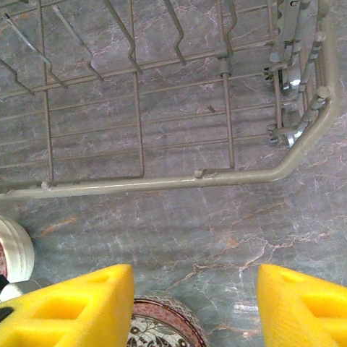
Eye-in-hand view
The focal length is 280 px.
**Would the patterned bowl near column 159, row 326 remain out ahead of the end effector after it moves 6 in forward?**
no

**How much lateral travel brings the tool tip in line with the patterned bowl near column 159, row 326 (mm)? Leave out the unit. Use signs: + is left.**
27

